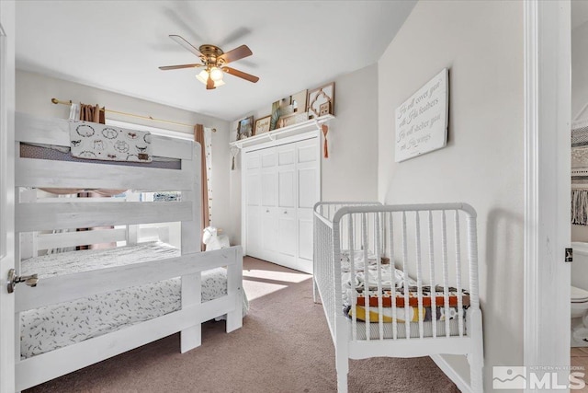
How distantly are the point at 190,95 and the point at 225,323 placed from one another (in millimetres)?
2878

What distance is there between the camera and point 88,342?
1.33 meters

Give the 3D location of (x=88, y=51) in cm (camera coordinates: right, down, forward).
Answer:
(-193, -136, 236)

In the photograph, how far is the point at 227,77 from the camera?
293 centimetres

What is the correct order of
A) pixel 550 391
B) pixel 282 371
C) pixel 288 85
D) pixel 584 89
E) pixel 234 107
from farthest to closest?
1. pixel 234 107
2. pixel 288 85
3. pixel 584 89
4. pixel 282 371
5. pixel 550 391

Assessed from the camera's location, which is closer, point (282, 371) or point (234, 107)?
point (282, 371)

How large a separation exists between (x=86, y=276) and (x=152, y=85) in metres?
2.61

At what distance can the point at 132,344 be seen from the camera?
4.80 ft

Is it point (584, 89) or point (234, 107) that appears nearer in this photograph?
point (584, 89)

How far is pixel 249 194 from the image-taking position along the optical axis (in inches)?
167

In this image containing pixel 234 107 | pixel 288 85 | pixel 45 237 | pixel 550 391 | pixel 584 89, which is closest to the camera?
pixel 550 391

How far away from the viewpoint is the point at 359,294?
3.76 feet

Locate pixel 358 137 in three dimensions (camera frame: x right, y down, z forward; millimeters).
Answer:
(723, -657, 2807)

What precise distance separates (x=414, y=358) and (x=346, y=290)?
0.85 m

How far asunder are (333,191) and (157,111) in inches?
110

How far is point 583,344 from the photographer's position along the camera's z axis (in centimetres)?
157

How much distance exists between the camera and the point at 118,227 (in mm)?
3104

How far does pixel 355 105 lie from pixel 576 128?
177 cm

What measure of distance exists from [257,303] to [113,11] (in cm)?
265

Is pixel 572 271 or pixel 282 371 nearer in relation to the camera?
pixel 282 371

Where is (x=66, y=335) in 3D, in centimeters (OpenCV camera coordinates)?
(-117, 71, 129)

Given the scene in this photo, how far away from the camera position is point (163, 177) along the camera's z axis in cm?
160

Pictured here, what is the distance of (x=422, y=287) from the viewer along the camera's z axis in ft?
3.96
